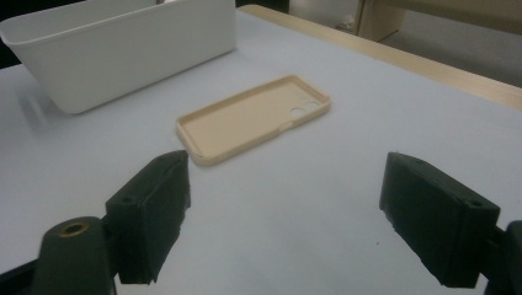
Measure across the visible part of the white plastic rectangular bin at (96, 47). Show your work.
Physical span ≈ 25.5 cm
Opposite edges: (29, 69), (234, 22)
Apparent span = √((234 − 29)² + (69 − 22)²) = 210 px
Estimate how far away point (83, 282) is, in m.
0.05
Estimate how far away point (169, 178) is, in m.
0.08
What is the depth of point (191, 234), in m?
0.21
